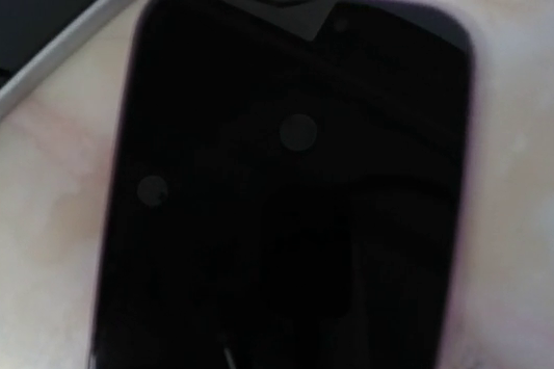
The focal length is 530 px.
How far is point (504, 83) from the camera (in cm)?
10.6
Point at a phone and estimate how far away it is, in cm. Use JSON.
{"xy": [288, 181], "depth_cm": 10.2}
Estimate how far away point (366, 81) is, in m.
0.102
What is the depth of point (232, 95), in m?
0.104
